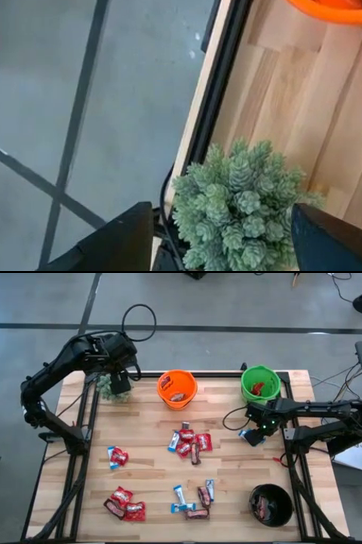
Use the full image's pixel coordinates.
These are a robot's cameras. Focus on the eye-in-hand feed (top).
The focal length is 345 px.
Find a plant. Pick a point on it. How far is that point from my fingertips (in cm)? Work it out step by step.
Where the fingertips would meet: pixel (223, 217), depth ≈ 11.0 cm
Plant: pixel (238, 215), depth ≈ 31.9 cm
Forward = object depth - fingertip depth = 31.9 - 11.0 = 20.9 cm
Right of the fingertips ≈ 3.3 cm
Down from the fingertips ≈ 3.4 cm
Total distance = √(forward² + right² + down²) = √(20.9² + 3.3² + 3.4²) = 21.4 cm
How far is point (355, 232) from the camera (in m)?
0.084
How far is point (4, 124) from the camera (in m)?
2.085
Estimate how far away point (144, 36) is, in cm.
151.5
